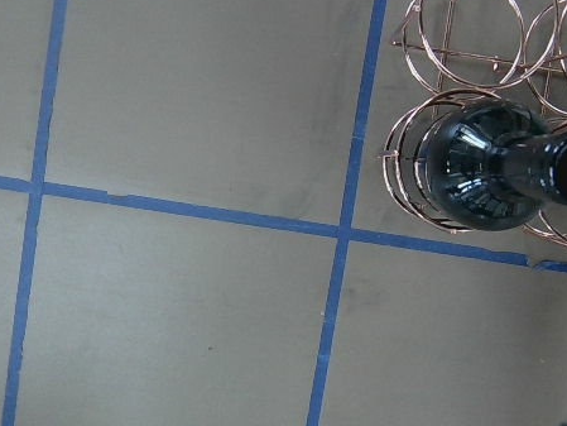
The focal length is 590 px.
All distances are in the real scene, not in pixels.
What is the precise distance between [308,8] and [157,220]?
0.20 m

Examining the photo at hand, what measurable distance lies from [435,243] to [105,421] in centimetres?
30.6

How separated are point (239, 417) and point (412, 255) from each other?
19.5 cm

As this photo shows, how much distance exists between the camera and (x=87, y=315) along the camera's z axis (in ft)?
1.59

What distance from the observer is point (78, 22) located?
18.46 inches

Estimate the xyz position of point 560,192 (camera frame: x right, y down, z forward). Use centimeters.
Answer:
(10.4, -0.8, 21.3)

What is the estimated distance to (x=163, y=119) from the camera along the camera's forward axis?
1.547 feet

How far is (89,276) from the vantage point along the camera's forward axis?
0.48 meters

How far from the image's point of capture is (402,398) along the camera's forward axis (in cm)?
47.9

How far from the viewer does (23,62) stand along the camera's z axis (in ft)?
1.55

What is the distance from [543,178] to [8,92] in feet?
1.35

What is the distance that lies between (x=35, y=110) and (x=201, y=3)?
0.503 feet

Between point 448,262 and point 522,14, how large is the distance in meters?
0.20

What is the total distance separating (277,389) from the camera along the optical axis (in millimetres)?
482

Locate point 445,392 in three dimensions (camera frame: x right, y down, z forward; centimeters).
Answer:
(13.4, 14.9, 47.7)

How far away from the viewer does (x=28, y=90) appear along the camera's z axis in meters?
0.47

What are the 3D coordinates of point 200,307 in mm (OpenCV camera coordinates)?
(-67, 77, 481)

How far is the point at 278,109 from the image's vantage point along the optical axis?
467mm
